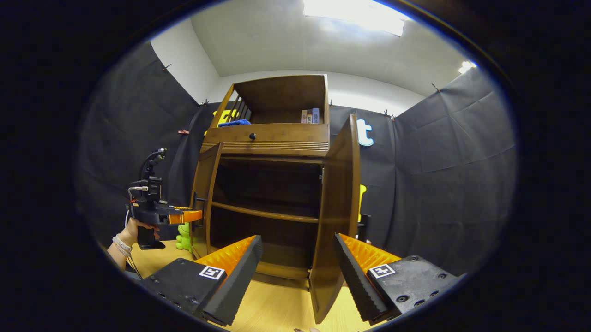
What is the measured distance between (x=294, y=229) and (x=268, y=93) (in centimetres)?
100.2

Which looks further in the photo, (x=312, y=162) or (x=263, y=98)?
(x=263, y=98)

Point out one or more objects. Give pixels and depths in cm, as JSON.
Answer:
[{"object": "small dark knob", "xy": [252, 136], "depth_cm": 54.1}, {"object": "green frog plush toy", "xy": [184, 241], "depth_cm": 53.6}, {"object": "blue cloth", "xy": [234, 123], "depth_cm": 64.8}, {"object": "shelf", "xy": [263, 213], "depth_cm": 48.6}, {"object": "shoe cabinet", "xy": [272, 138], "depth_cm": 54.6}]

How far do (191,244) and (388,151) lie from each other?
1494mm

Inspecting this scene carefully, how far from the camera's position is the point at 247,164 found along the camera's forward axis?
2.187ft

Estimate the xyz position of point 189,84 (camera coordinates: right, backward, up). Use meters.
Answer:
(-1.436, -1.272, 1.300)

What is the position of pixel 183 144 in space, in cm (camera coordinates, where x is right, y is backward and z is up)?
(-101.0, -102.0, 25.8)

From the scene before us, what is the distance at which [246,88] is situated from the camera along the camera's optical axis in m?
0.816

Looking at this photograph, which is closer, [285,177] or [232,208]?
[232,208]

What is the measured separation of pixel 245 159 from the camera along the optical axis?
0.557 m

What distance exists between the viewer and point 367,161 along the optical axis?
3.454 ft

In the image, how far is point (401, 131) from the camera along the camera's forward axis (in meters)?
0.990

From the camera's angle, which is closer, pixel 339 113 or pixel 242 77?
pixel 339 113

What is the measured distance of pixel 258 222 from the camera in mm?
815

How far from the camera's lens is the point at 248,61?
1.650m

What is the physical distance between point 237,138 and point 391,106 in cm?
196.4

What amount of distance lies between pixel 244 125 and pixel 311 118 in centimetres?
40.5

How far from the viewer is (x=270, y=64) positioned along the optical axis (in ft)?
5.779
